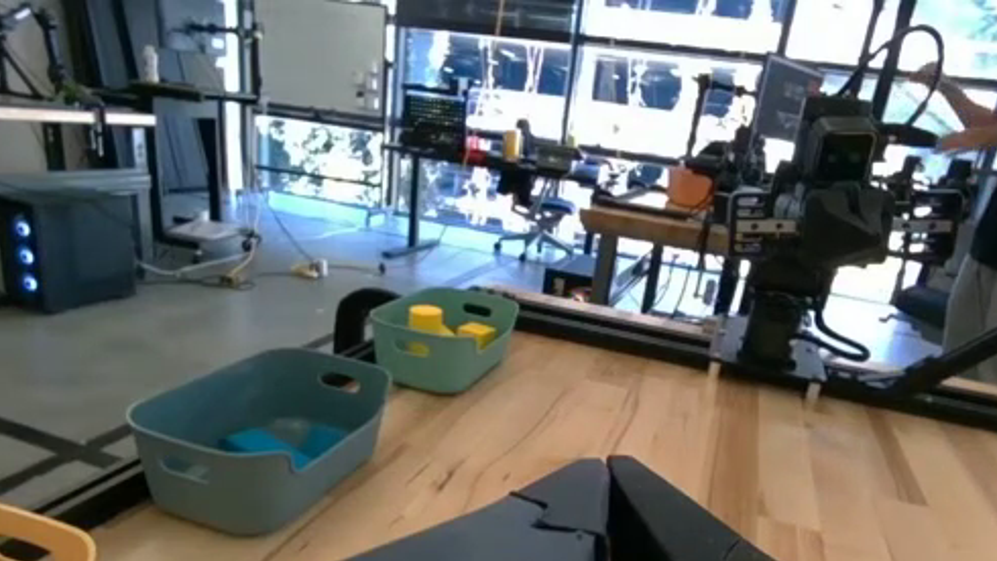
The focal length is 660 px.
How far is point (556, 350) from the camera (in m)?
0.748
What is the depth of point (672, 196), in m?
2.229
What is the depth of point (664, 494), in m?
0.088
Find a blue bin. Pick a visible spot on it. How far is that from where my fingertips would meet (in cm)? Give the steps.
Where the fingertips would meet: pixel (603, 488), depth: about 11.0 cm
Blue bin: pixel (235, 490), depth: about 35.3 cm
Ahead = object depth - fingertip depth = 35.3 - 11.0 = 24.3 cm
Right of the fingertips: about -17.5 cm
Down from the fingertips: about 4.4 cm
Distance = sqrt(ahead^2 + right^2 + down^2) = sqrt(24.3^2 + (-17.5)^2 + 4.4^2) = 30.3 cm
